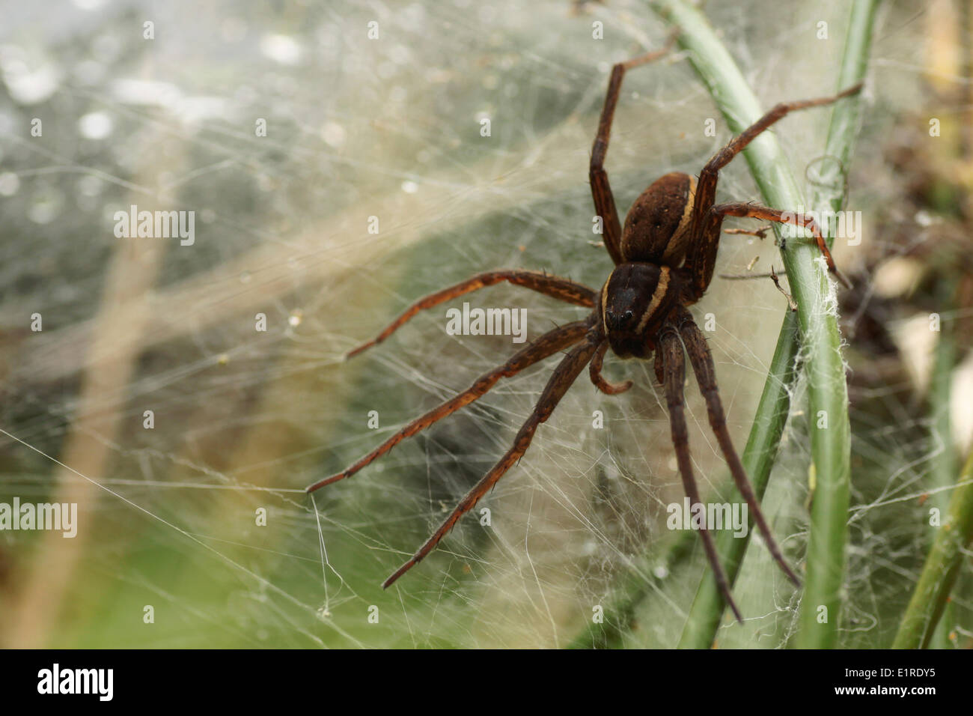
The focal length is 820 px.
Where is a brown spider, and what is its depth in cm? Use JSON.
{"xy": [623, 317], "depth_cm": 7.9}
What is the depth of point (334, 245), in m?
0.11
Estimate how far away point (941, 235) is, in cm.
11.0
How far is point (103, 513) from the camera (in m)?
0.10
